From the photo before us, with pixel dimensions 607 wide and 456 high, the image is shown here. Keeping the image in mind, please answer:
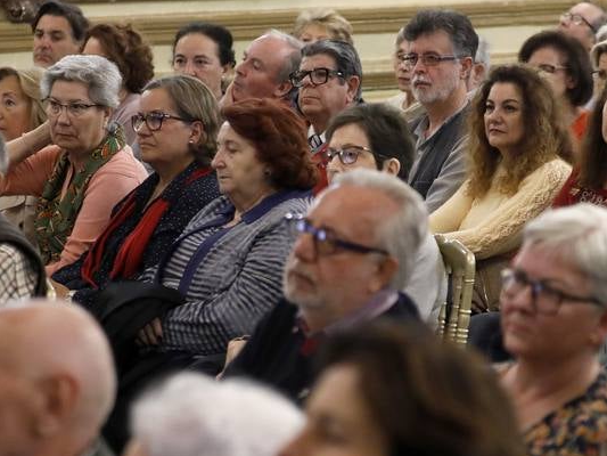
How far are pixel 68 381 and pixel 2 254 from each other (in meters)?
1.84

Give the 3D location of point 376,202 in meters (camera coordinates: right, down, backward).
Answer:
(0.14, -0.05, -3.82)

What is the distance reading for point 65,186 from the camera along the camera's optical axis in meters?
6.30

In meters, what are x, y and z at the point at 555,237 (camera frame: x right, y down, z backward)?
(0.41, 0.02, -3.29)

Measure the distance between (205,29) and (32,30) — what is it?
124cm

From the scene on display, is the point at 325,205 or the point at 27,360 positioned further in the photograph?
the point at 325,205

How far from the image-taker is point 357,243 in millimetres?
3778

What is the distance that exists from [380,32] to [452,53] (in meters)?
2.84

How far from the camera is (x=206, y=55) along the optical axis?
7.84 meters

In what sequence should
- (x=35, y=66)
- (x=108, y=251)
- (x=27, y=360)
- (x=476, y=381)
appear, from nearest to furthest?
(x=476, y=381) < (x=27, y=360) < (x=108, y=251) < (x=35, y=66)

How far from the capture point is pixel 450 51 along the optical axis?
21.7 ft

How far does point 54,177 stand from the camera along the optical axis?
6.34 meters

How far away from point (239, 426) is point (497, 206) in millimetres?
3448

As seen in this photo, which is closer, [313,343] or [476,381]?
[476,381]

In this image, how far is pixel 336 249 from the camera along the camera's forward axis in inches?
149

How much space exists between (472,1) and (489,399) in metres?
7.56

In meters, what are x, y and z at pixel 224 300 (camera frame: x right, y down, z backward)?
(-0.18, 0.17, -4.71)

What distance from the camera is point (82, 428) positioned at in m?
2.70

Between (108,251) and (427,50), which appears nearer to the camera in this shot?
(108,251)

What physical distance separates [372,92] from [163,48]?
3.24 feet

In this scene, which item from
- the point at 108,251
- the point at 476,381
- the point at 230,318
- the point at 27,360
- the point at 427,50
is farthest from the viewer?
the point at 427,50

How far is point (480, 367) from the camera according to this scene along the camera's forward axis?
2188 millimetres

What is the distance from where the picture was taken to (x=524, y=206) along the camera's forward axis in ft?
18.2
